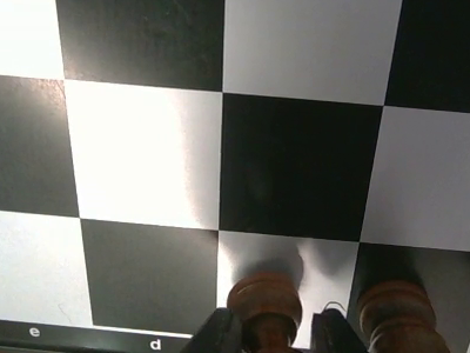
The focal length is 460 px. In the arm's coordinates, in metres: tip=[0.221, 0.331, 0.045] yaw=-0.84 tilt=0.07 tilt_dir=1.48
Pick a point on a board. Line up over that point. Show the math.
Board: pixel (172, 94)
Going straight down, the gripper lands at: (280, 334)
Gap right in the picture: about -0.022 m
Gap up in the picture: about 0.047 m
Picture right, in the arm's axes = (cos(yaw), sin(yaw)) = (cos(-0.84), sin(-0.84)) = (0.667, -0.745)
Picture up, in the arm's axes = (-sin(yaw), cos(yaw)) = (0.745, 0.667)
Move = gap right * picture right + gap up * picture up = -0.022 * (0.667, -0.745) + 0.047 * (0.745, 0.667) = (0.020, 0.048) m
New position = tip + move = (0.221, 0.331) + (0.020, 0.048) = (0.241, 0.379) m
Length of the move = sqrt(0.020^2 + 0.048^2) = 0.052 m
Lined up before the move (within 0.02 m)? 0.052 >= 0.02, so no
